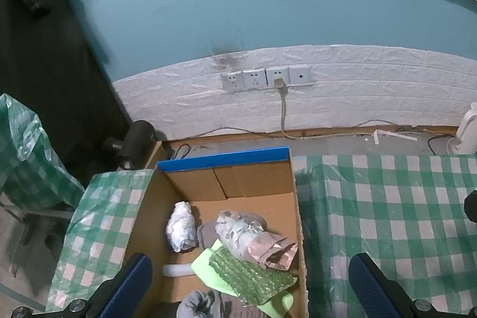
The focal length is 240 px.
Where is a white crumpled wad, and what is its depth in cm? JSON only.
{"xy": [181, 227], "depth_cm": 37.4}
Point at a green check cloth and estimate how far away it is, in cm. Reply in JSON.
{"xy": [407, 227], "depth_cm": 33.9}
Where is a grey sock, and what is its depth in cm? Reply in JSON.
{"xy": [198, 315], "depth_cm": 25.0}
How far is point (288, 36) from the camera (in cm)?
69.5
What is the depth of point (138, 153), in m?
0.914
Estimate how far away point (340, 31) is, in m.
0.648
